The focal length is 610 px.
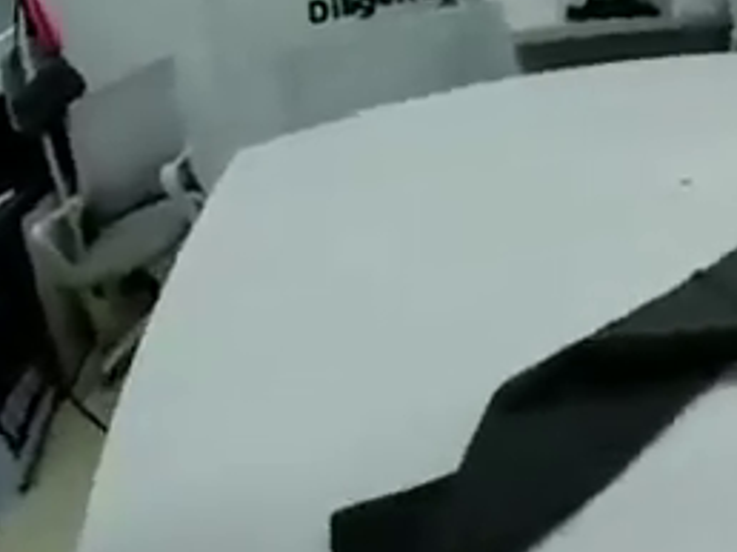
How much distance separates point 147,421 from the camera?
388mm

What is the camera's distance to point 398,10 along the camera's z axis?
247.5cm

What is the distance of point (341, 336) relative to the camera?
0.398 meters

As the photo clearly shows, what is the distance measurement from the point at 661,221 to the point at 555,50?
208.8 cm

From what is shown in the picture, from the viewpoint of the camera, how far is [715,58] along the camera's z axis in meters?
0.959

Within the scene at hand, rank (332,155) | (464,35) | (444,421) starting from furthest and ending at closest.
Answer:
1. (464,35)
2. (332,155)
3. (444,421)

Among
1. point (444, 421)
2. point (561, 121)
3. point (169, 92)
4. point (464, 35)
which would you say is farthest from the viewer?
point (169, 92)

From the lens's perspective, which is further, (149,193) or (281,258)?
(149,193)

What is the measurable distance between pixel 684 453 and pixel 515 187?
350 millimetres

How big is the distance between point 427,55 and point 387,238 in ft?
2.244

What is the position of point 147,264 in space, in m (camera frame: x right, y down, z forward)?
(-0.704, -0.061, 1.821)

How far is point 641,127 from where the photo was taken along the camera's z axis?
0.630 metres

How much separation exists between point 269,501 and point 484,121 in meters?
0.613

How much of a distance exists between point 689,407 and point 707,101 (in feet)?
1.994

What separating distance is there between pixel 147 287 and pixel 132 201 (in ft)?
1.029

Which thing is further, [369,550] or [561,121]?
[561,121]

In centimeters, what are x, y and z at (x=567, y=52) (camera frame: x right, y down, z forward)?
(72.9, -92.8, 227.3)

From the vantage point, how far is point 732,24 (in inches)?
67.78

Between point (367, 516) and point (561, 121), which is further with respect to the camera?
point (561, 121)

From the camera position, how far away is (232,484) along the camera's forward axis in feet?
1.003

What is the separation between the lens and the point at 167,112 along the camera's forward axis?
79.90 inches

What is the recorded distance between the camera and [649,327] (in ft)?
0.993

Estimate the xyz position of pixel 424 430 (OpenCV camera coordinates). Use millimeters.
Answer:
(26, 76, 294)
